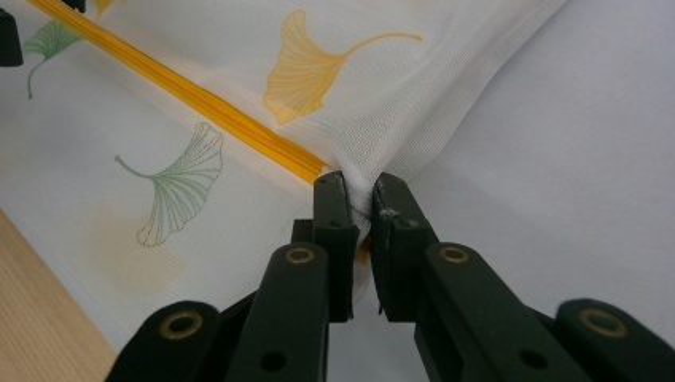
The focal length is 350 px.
At what distance from the camera does the point at (67, 306) appear?
[A] 16.3 centimeters [B] 23.5 centimeters [C] 7.8 centimeters [D] 11.3 centimeters

A

Which is closer: the point at (546, 280), the point at (244, 335)?
[A] the point at (546, 280) [B] the point at (244, 335)

B

The point at (159, 201) — depth?
[A] 7.7 centimeters [B] 16.5 centimeters

B

Where along the depth axis is the point at (556, 196), counting from the camera?
[A] 7.3 centimeters [B] 12.9 centimeters

B

